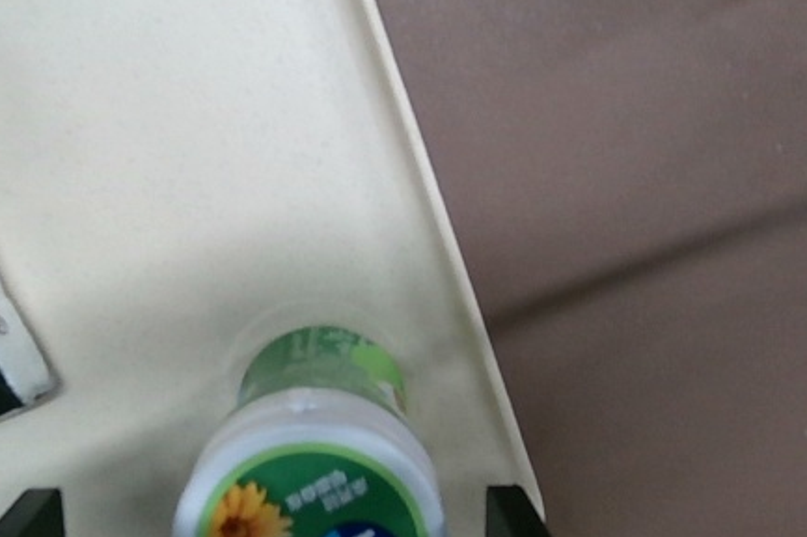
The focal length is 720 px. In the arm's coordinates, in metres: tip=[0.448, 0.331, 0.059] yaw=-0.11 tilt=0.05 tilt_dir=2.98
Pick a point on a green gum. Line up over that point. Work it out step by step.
Green gum: at (308, 528)
Where the gripper would land: (281, 493)
Offset right in the image ≈ 0.007 m
Offset up in the image ≈ 0.000 m
Image right, in the arm's axes = (cos(yaw), sin(yaw)) = (cos(-0.11), sin(-0.11)) = (0.994, -0.110)
Image up, in the arm's axes = (-sin(yaw), cos(yaw)) = (0.110, 0.994)
Move = offset right * image right + offset up * image up = 0.007 * (0.994, -0.110) + 0.000 * (0.110, 0.994) = (0.007, -0.001) m
Target = tip + move = (0.448, 0.331) + (0.007, -0.001) = (0.455, 0.330) m
Distance to move = sqrt(0.007^2 + (-0.001)^2) = 0.007 m
Lined up before the move (within 0.02 m)? 0.007 < 0.02, so yes
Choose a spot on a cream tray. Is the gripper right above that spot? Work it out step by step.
Cream tray: at (189, 79)
Where the gripper would land: (281, 493)
Offset right in the image ≈ -0.032 m
Offset up in the image ≈ 0.095 m
Image right, in the arm's axes = (cos(yaw), sin(yaw)) = (cos(-0.11), sin(-0.11)) = (0.994, -0.110)
Image up, in the arm's axes = (-sin(yaw), cos(yaw)) = (0.110, 0.994)
Move = offset right * image right + offset up * image up = -0.032 * (0.994, -0.110) + 0.095 * (0.110, 0.994) = (-0.021, 0.098) m
Target = tip + move = (0.448, 0.331) + (-0.021, 0.098) = (0.427, 0.429) m
Distance to move = sqrt((-0.021)^2 + 0.098^2) = 0.100 m
Lined up (within 0.02 m)? 0.100 >= 0.02, so no
